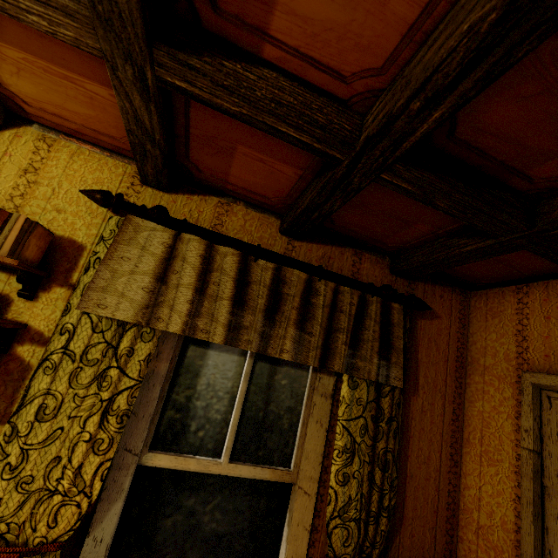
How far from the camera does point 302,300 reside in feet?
5.03

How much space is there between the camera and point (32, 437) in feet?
3.61

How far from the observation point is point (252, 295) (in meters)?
1.43

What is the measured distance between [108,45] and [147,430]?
5.05 ft

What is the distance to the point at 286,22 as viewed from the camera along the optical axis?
0.76m

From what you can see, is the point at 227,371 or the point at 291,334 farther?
the point at 227,371

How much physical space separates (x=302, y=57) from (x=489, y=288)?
2068 millimetres

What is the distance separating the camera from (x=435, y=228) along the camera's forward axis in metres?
1.55

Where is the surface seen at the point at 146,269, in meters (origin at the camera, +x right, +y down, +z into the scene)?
(-0.61, -0.04, 1.29)

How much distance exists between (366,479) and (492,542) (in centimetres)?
87

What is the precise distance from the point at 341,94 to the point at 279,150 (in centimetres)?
38

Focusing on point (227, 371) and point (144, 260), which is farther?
point (227, 371)

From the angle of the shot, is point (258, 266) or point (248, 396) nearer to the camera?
point (258, 266)

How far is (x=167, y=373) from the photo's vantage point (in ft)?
4.81

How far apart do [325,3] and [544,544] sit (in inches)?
97.0

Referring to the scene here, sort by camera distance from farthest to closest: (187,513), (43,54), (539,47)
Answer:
1. (187,513)
2. (43,54)
3. (539,47)

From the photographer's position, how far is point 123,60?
852mm

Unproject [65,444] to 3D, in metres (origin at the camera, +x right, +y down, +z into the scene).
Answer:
(-0.88, 0.68, 1.15)

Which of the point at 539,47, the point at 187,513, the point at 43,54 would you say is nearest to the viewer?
the point at 539,47

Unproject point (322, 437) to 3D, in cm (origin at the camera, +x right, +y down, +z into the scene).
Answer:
(25, 91, 161)

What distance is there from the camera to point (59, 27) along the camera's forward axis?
2.66ft

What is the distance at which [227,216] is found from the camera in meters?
1.70

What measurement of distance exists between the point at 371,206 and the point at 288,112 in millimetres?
758
